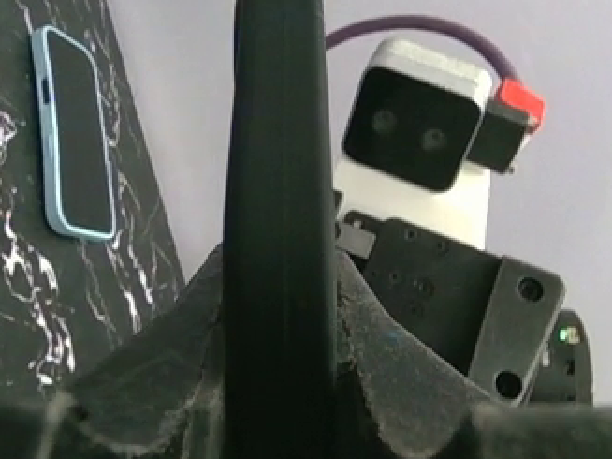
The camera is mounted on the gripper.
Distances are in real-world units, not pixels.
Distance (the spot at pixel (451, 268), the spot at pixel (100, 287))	38.6 cm
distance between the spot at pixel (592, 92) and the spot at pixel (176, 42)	37.1 cm
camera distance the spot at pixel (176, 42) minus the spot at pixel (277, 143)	63.9 cm
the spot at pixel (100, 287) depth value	59.2 cm
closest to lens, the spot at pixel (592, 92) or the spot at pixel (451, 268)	the spot at pixel (451, 268)
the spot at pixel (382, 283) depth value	26.0 cm
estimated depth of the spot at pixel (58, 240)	54.9 cm
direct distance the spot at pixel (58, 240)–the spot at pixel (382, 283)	34.7 cm
